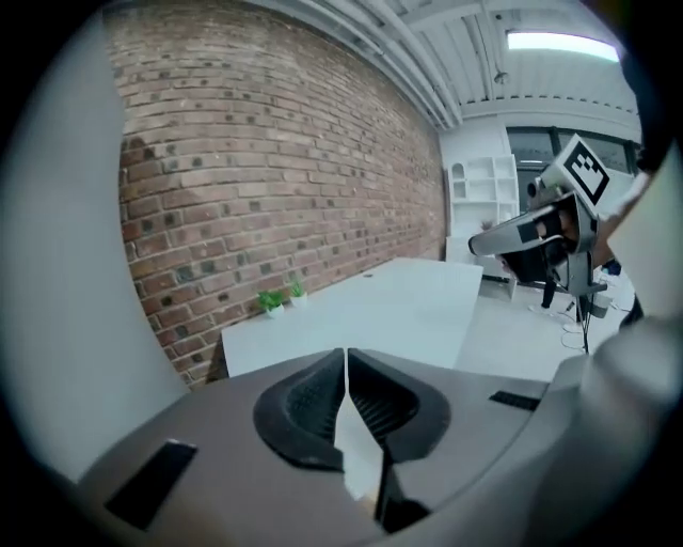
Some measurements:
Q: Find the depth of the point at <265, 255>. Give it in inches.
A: approximately 22.5 inches
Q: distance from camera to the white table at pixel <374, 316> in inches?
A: approximately 19.8 inches
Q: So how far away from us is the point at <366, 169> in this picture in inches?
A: approximately 35.1 inches
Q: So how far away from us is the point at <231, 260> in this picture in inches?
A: approximately 19.1 inches
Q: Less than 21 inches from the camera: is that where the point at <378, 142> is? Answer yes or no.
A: no
